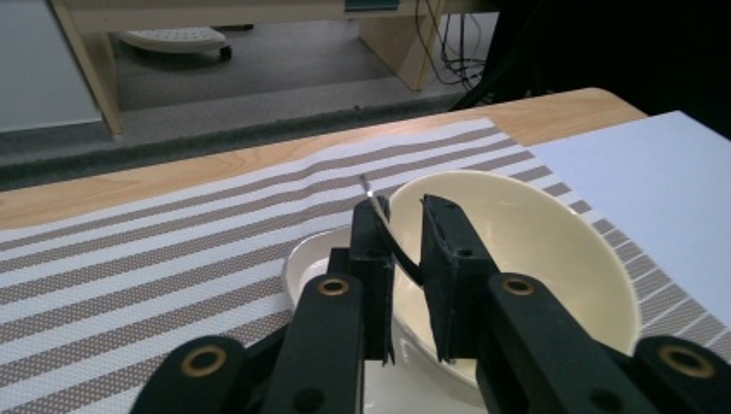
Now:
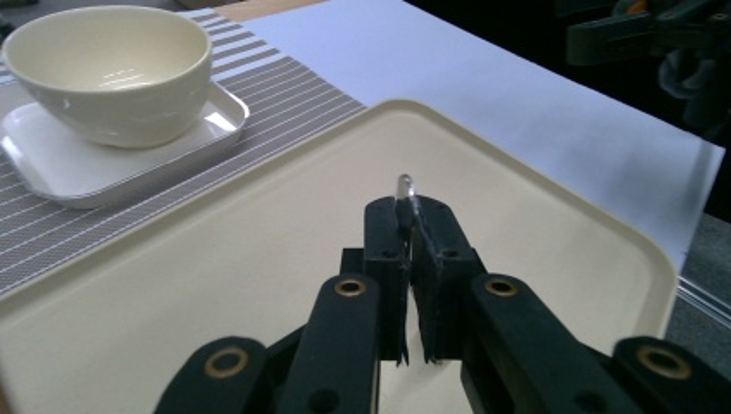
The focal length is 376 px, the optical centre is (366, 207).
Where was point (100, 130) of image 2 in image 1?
[460, 396]
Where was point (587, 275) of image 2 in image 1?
out of view
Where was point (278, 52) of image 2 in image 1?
[587, 208]
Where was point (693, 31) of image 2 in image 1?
moved
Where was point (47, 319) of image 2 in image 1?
out of view
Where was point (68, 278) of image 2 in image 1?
out of view
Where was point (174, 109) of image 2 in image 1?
hidden
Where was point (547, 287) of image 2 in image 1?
out of view
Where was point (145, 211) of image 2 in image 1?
out of view
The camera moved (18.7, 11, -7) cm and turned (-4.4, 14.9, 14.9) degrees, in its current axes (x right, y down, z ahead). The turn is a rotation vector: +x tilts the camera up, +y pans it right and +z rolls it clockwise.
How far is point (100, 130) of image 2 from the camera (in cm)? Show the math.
In image 1: (460, 396)
Lens distortion: small
With the camera's turn undone = (460, 396) rotated by (4.4, -14.9, -14.9) degrees = (398, 338)
Parallax in x = 398 - 100 = 298 px
Pixels from centre = 398 - 366 = 32 px
Depth = (focal length * move right - pixels from centre * move ahead) / parallax = (376 * 18.7 - 32 * (-7)) / 298 = (7031.2 - (-224)) / 298 = 7255.2 / 298 = 24.3 cm
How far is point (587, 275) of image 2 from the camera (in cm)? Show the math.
In image 1: out of view, so can't triangulate
Depth ≈ 25.7 cm
